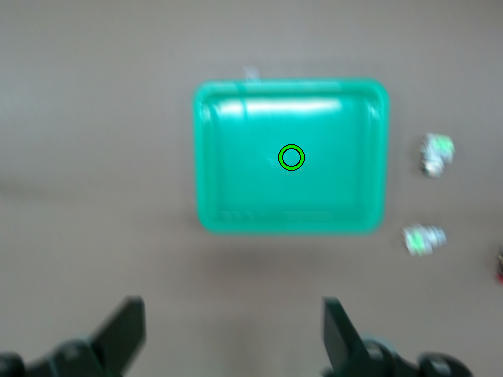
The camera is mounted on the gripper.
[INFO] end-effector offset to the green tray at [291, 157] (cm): 8 right, 9 up and 40 forward
